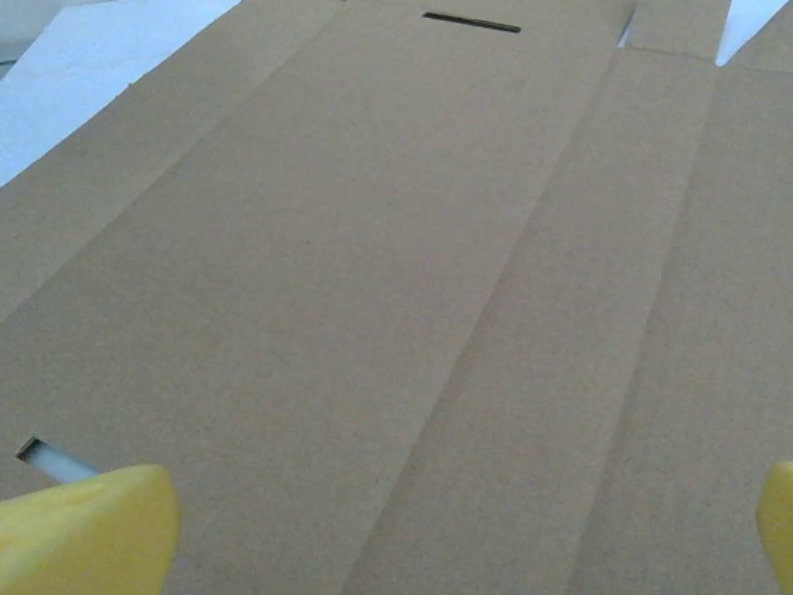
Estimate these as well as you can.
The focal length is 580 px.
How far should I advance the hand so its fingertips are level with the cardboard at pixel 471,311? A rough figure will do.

10 cm.

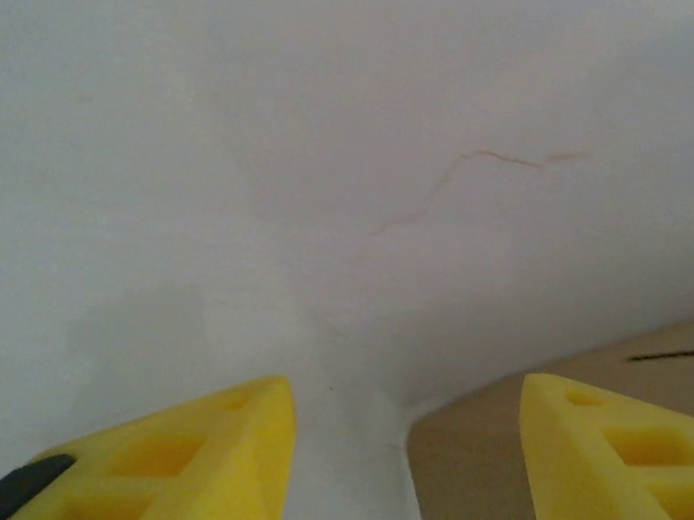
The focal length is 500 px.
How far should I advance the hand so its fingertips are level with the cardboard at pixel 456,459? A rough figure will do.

3 cm.

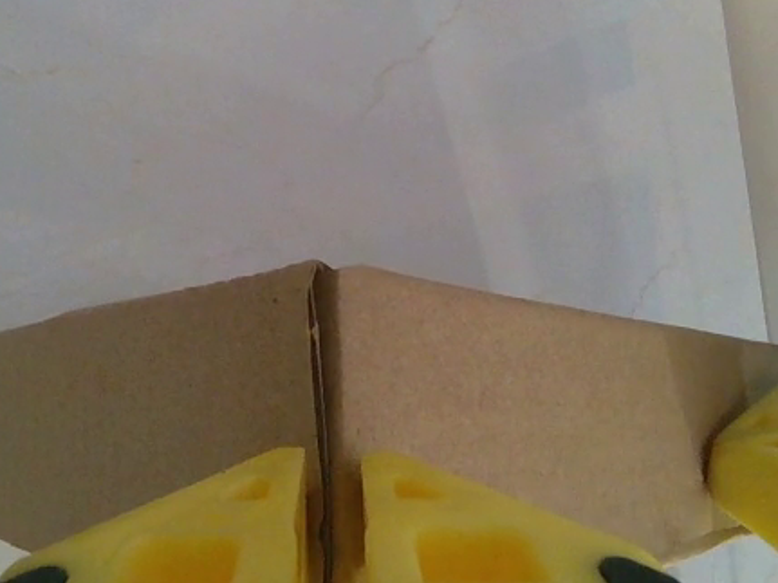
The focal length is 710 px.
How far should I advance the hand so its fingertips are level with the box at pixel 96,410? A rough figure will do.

4 cm.

